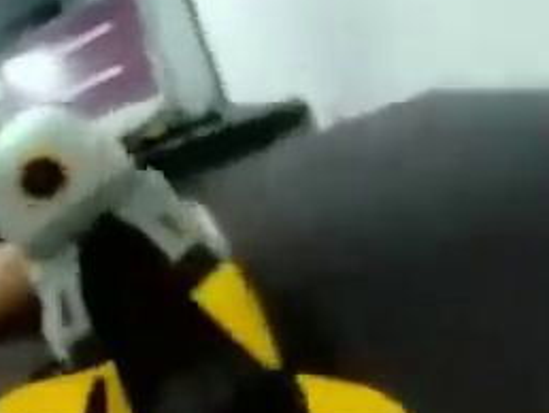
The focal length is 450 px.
the surface at <450, 160> range from camera (centimetres):
39.4
depth difference (the surface at <211, 201> farther than the surface at <496, 196>) (centimetres):
24.4
the surface at <424, 162> camera distance (centimetres):
41.6
